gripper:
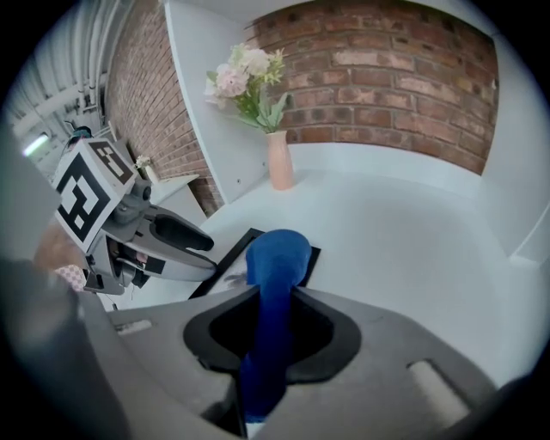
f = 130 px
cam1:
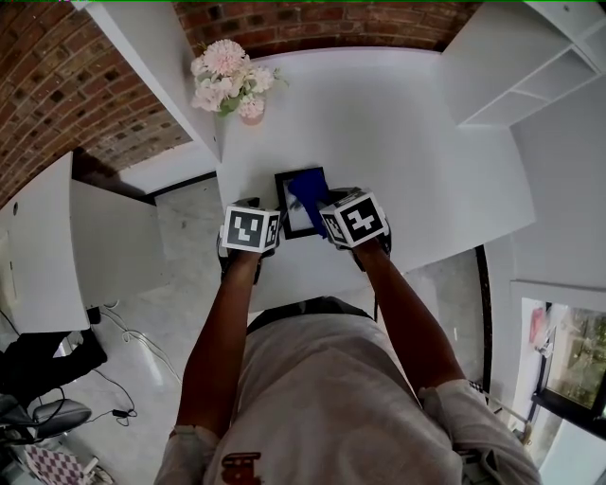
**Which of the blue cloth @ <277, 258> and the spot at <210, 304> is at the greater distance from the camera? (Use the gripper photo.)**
the blue cloth @ <277, 258>

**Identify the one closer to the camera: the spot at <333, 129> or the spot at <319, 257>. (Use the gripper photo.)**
the spot at <319, 257>

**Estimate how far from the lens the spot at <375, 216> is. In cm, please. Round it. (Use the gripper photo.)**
19 cm

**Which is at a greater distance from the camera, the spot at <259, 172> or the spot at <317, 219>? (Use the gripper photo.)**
the spot at <259, 172>

